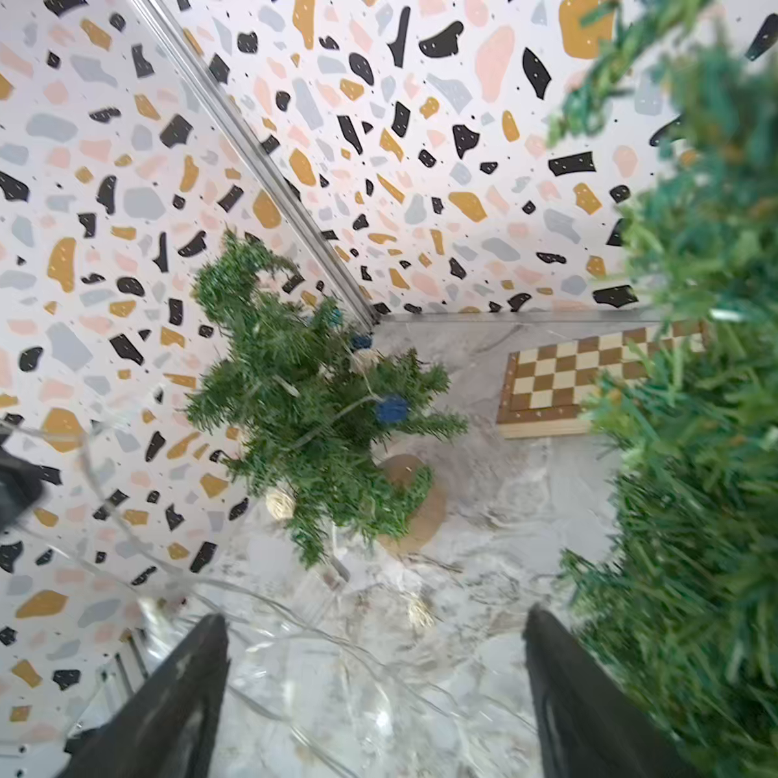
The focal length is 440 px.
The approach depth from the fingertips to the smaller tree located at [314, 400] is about 10.8 in.
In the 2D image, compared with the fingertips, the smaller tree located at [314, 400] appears higher.
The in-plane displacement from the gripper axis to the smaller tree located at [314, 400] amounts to 2.2 in left and 3.7 in down.
